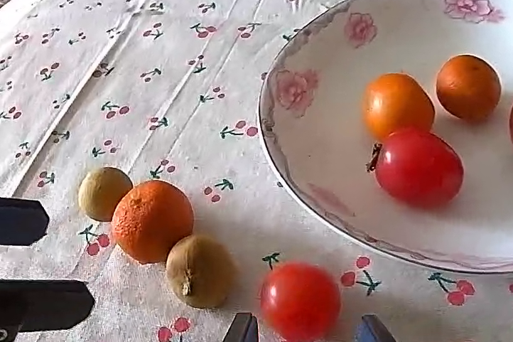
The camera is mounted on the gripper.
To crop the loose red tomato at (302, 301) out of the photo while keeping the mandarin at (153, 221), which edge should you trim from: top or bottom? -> bottom
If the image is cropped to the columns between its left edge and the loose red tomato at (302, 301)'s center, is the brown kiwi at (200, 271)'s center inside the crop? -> yes
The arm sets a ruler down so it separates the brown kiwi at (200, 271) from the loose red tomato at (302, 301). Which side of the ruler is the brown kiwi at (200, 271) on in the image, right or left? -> left
